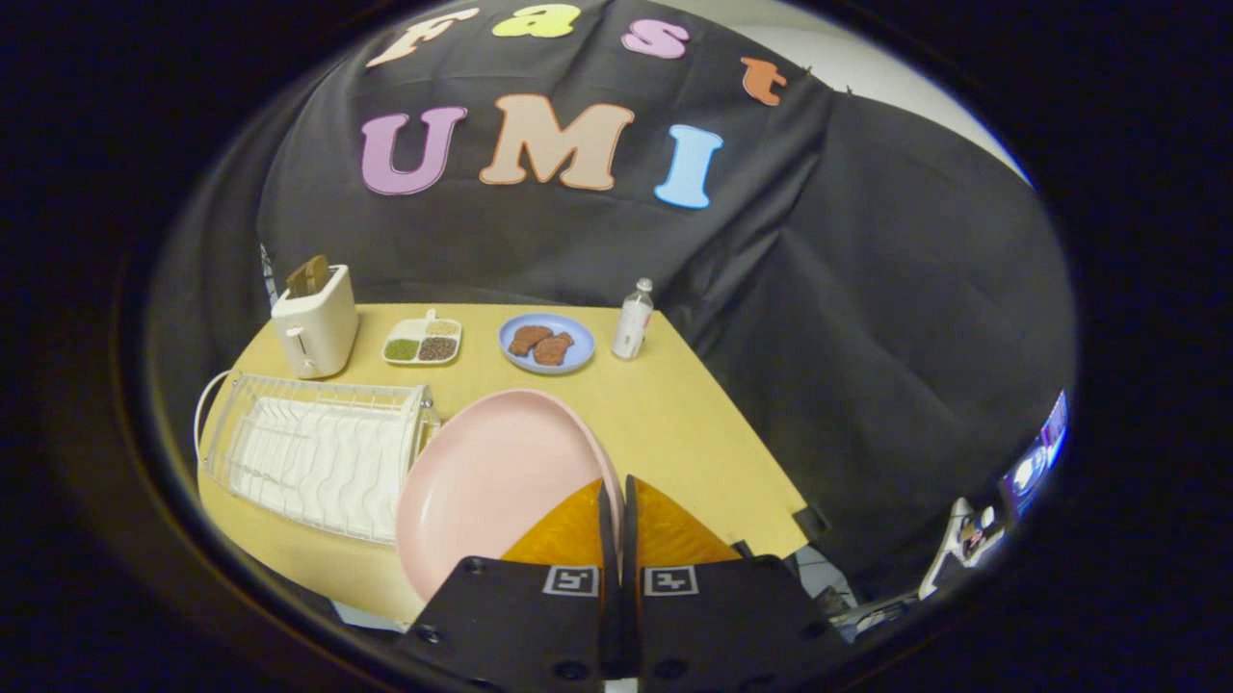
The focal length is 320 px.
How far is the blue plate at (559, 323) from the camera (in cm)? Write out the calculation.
Real size ≈ 20.9 cm
Edge pixels: (499, 343), (594, 343)
Size in the image = 594 - 499 = 95 px
Distance = focal length · real size / size in the image = 320 · 20.9 / 95 = 70.4 cm
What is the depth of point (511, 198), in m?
0.704
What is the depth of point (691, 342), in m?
1.108
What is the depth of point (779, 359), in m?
0.981
